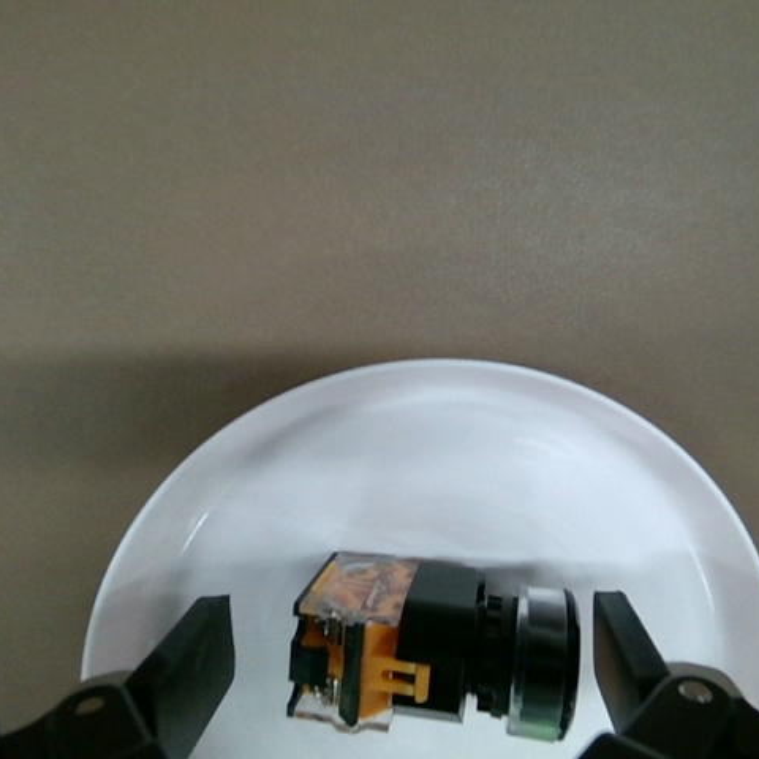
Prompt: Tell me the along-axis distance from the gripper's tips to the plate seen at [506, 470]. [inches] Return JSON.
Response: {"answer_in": 0.2}

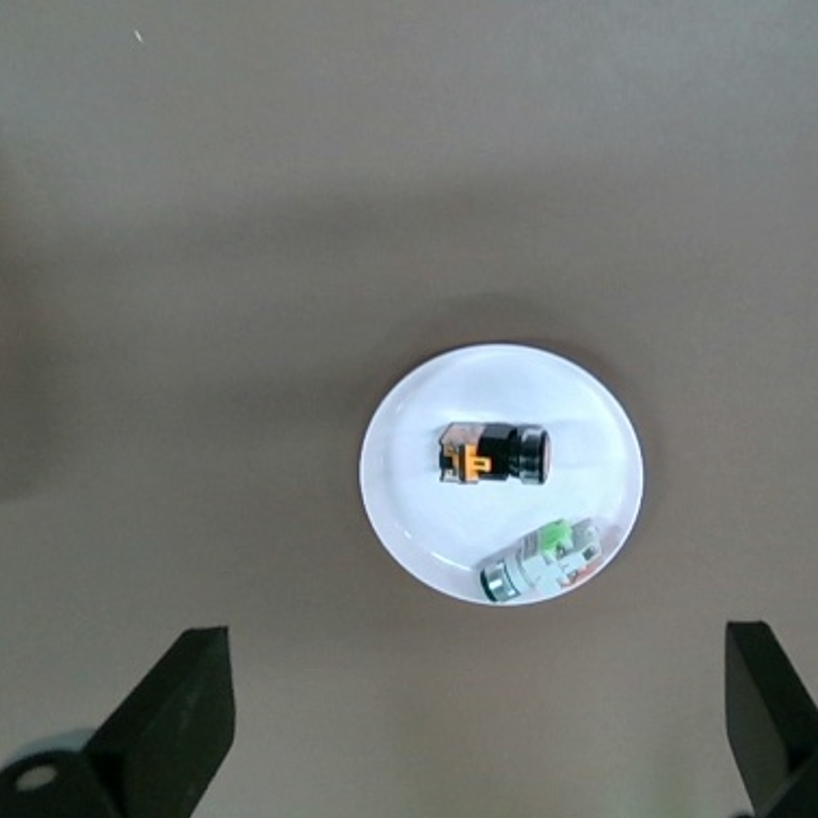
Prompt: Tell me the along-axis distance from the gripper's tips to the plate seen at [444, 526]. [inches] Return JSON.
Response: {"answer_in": 15.5}

